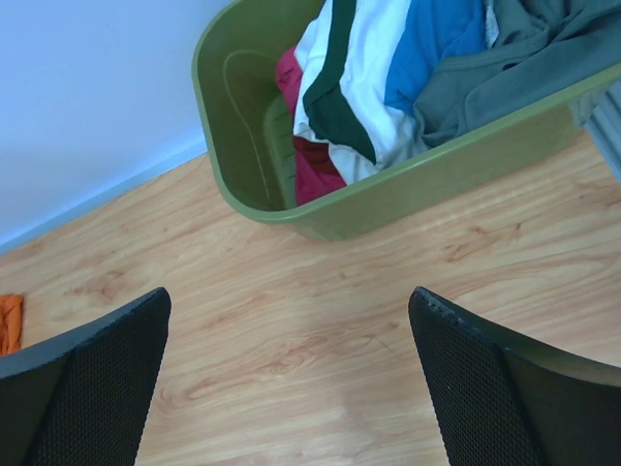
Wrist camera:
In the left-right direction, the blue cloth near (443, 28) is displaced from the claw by 14.1 cm right.
